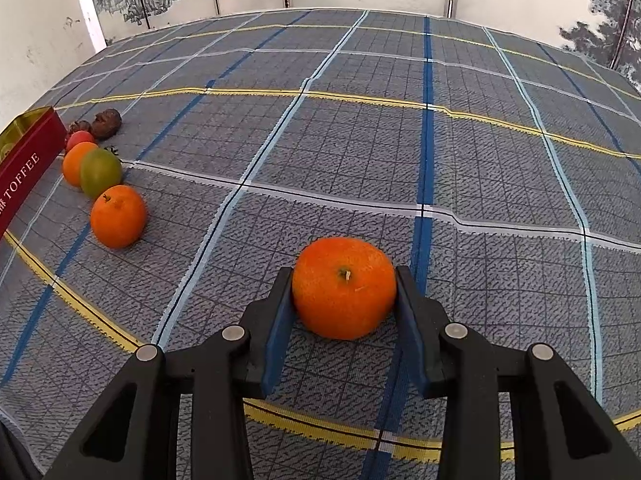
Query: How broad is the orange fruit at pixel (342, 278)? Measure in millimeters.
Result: About 36 millimeters.
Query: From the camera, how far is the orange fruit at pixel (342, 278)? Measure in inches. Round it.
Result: About 4 inches.
